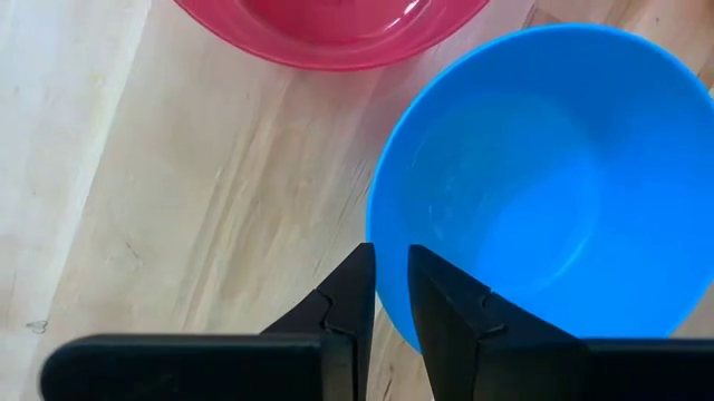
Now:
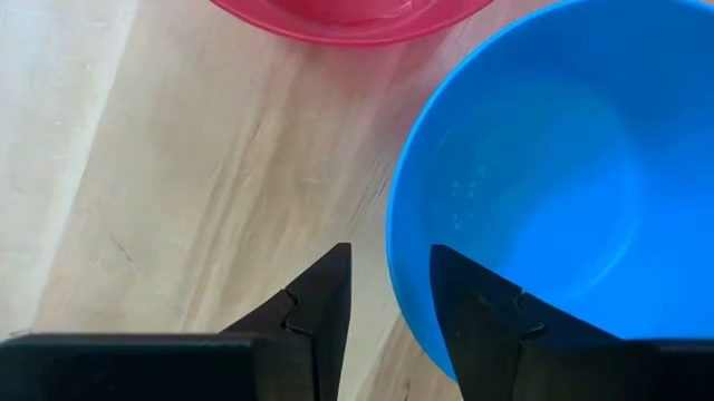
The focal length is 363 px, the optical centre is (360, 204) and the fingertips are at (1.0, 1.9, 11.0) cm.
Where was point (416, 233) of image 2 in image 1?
[395, 231]
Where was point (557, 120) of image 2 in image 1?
[521, 130]
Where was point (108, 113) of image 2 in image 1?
[117, 123]
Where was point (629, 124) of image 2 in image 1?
[585, 133]
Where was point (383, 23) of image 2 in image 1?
[367, 42]
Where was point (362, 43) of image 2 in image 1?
[345, 68]
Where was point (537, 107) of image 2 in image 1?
[503, 119]
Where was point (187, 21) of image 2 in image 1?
[188, 41]
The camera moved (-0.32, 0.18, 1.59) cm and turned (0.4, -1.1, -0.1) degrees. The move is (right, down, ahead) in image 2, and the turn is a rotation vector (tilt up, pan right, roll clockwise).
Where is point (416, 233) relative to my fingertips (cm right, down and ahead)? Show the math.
Same point in image 1: (395, 231)
Lens distortion: small
Corrected for the turn = (395, 231) rotated by (-0.4, 1.1, 0.1) degrees = (402, 234)
Disparity in x = 402 - 416 = -14 px
Pixels from centre = 402 - 360 = 42 px
Depth = (focal length * move right - pixels from centre * move ahead) / disparity = (363 * (-0.32) - 42 * 1.59) / (-14) = (-116.16 - 66.78) / (-14) = -182.94 / (-14) = 13.1 cm
Right of the camera = (x - centre x) * depth / focal length = (416 - 360) * 13.1 / 363 = 2.0 cm
Down from the camera = (y - centre y) * depth / focal length = (233 - 204) * 13.1 / 363 = 1.0 cm
From the fingertips = (right, down, depth) - fingertips = (2.0, 1.0, 13.1) - (1.0, 1.9, 11.0) = (1.0, -0.9, 2.1) cm
Is that point where the fingertips would close? no
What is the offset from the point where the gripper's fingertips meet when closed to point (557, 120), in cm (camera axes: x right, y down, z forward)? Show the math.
Same point in image 1: (521, 130)
Lens distortion: small
Corrected for the turn = (521, 130) rotated by (-0.4, 1.1, 0.1) degrees = (529, 132)
Disparity in x = 529 - 557 = -28 px
Pixels from centre = 529 - 360 = 169 px
Depth = (focal length * move right - pixels from centre * move ahead) / disparity = (363 * (-0.32) - 169 * 1.59) / (-28) = (-116.16 - 268.71) / (-28) = -384.87 / (-28) = 13.7 cm
Right of the camera = (x - centre x) * depth / focal length = (557 - 360) * 13.7 / 363 = 7.4 cm
Down from the camera = (y - centre y) * depth / focal length = (120 - 204) * 13.7 / 363 = -3.2 cm
From the fingertips = (right, down, depth) - fingertips = (7.4, -3.2, 13.7) - (1.0, 1.9, 11.0) = (6.4, -5.1, 2.7) cm
Is that point where the fingertips would close? no
